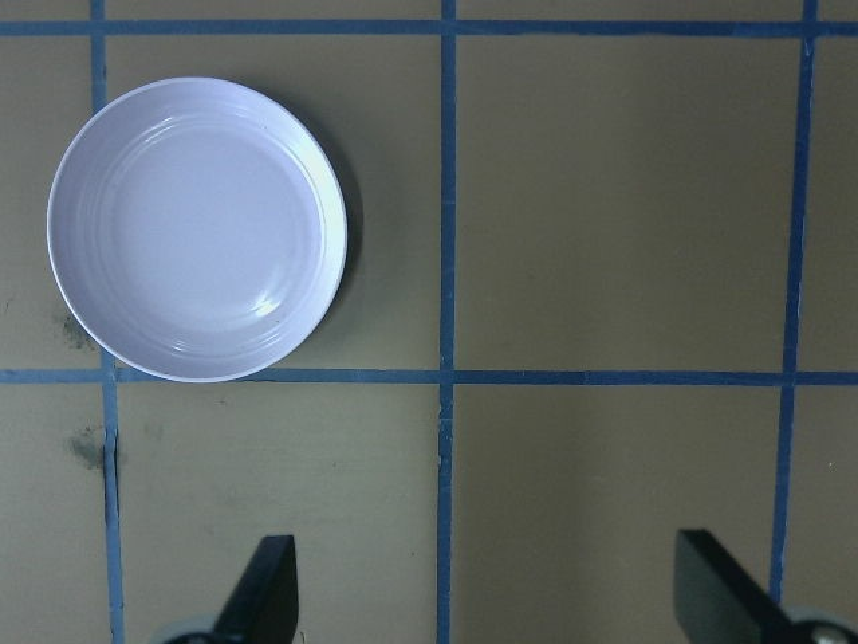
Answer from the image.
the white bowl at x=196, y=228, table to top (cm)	2
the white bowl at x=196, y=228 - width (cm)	19
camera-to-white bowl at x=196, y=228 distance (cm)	43
